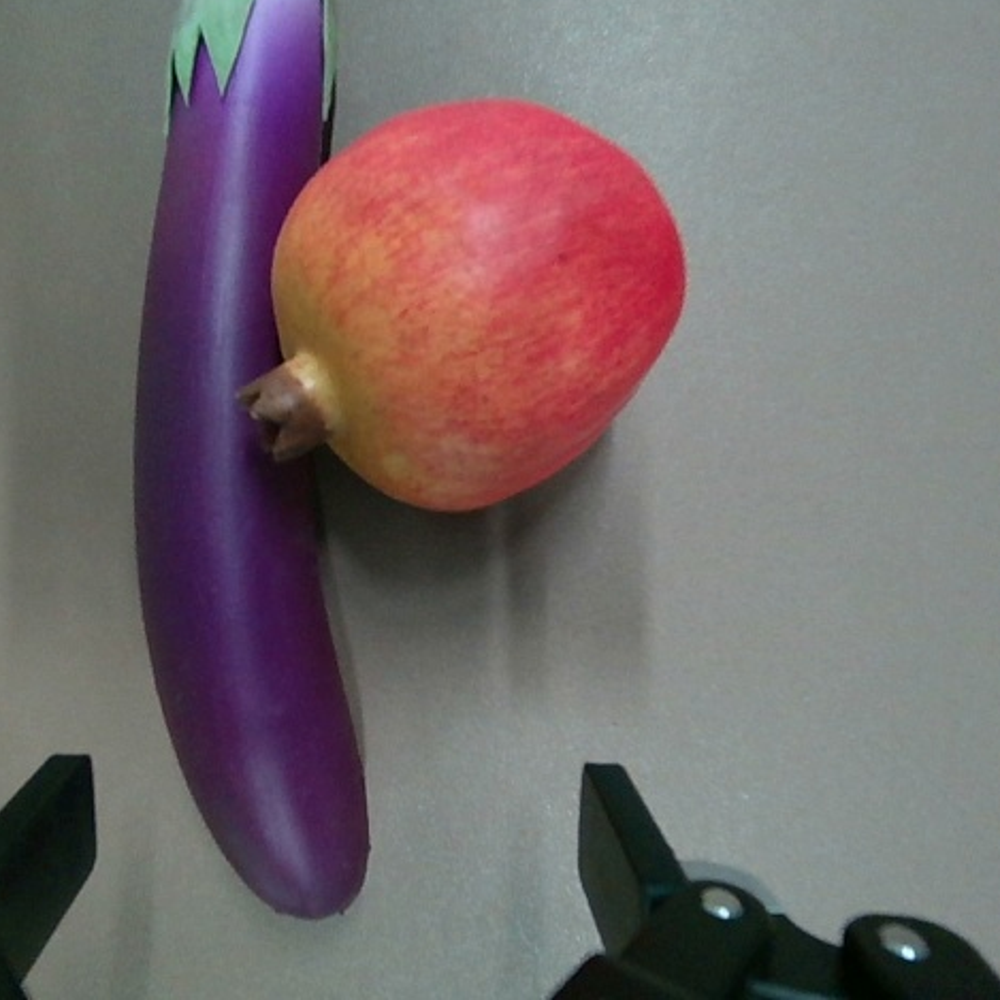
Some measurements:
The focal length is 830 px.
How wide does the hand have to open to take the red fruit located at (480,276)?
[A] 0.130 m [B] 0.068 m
[B]
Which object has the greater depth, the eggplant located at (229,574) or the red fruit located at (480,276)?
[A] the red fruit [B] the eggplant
[B]
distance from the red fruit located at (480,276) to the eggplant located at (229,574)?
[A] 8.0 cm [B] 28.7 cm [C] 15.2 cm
[A]
